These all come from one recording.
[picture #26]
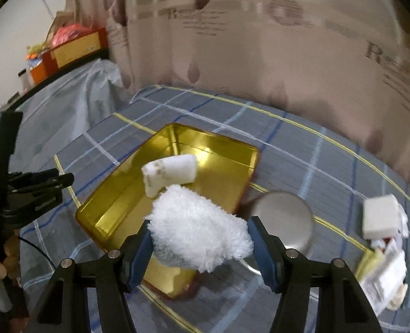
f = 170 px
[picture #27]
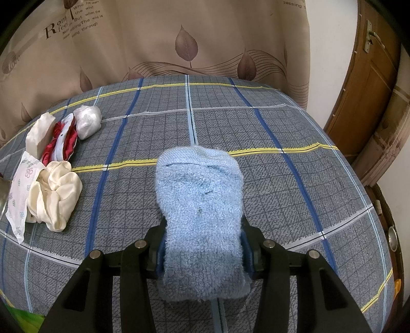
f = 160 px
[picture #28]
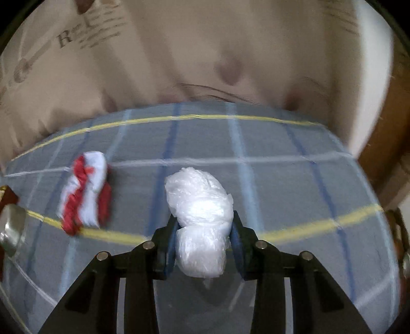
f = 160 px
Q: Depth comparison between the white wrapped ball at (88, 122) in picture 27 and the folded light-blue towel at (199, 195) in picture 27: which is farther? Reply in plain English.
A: The white wrapped ball is more distant.
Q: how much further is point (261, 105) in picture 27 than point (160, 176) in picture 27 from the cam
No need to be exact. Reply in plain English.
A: Point (261, 105) in picture 27 sits 14cm further back.
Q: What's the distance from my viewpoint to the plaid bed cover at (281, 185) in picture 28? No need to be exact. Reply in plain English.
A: Roughly 17cm.
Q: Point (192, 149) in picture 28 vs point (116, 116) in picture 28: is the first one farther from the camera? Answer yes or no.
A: no
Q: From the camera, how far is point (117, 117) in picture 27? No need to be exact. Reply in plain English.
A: Roughly 22cm from the viewpoint.
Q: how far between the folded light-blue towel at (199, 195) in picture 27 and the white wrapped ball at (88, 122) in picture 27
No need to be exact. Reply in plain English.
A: That's roughly 20cm.
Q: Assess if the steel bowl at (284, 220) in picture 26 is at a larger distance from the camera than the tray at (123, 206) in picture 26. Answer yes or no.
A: no
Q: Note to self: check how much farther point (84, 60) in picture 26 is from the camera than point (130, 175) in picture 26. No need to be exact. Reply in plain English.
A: It's 31cm farther away.
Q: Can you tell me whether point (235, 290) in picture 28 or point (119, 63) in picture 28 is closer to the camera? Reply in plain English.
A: Point (235, 290) in picture 28, I think.
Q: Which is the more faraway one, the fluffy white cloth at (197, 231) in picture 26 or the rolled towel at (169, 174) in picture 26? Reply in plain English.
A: The rolled towel sits farther back.
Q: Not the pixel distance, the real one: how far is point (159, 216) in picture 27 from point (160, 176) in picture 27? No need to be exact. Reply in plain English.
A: Somewhere around 4cm.
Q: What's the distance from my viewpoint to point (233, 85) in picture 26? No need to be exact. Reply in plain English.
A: About 46cm from the camera.
